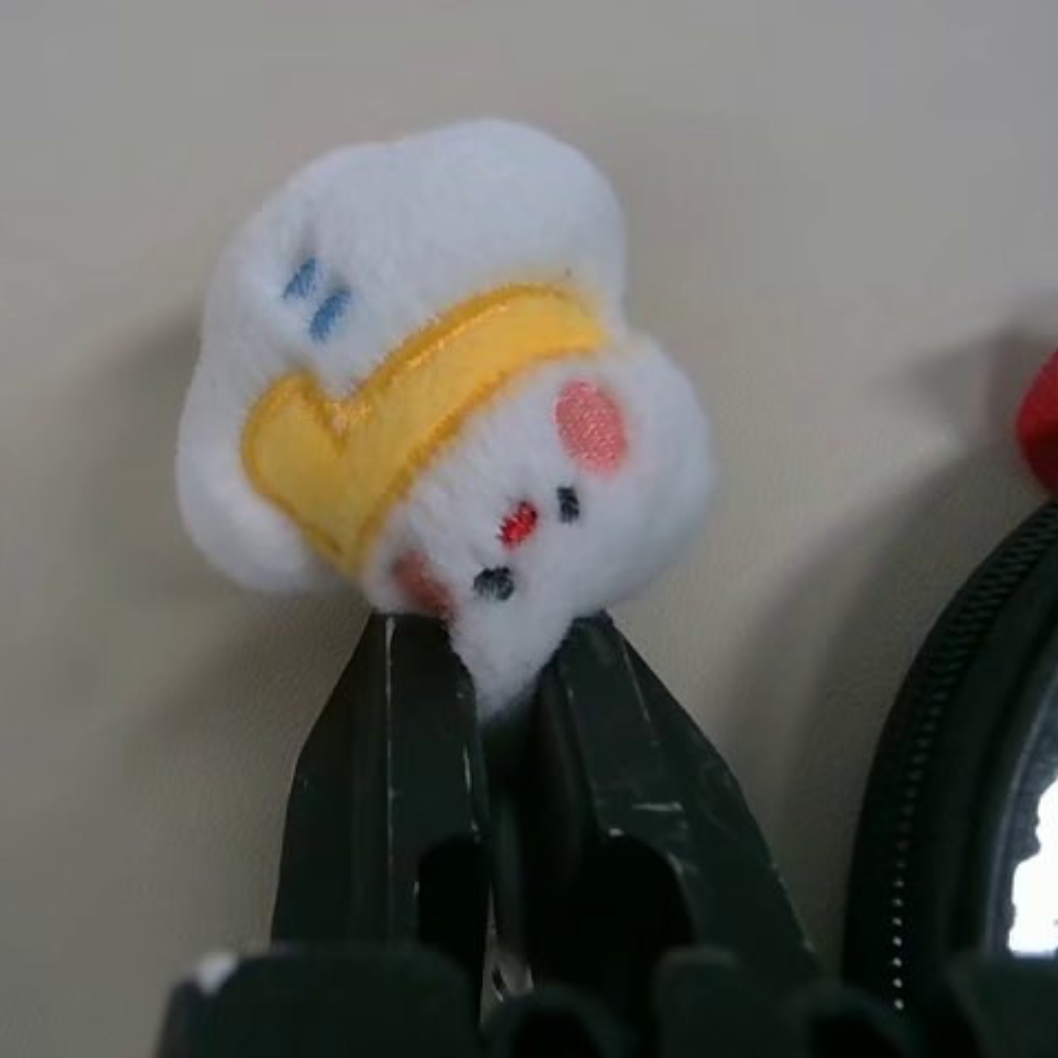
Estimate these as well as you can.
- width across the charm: 54 mm
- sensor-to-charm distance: 74 mm
